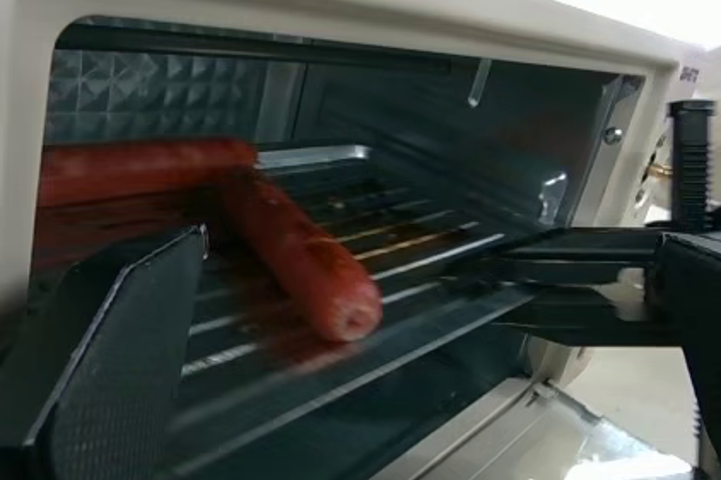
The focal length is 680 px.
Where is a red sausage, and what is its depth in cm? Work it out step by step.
Location: (332, 287)
Opposite edges: (273, 274), (327, 233)
Apparent span = sqrt((327 - 273)**2 + (274 - 233)**2) = 68 px
True span ~ 2.3 cm
Depth = focal length * true span / apparent span = 680 * 2.3 / 68 = 23.0 cm
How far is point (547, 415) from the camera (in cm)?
34.5
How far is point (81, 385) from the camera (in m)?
0.07
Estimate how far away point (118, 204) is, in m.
0.27
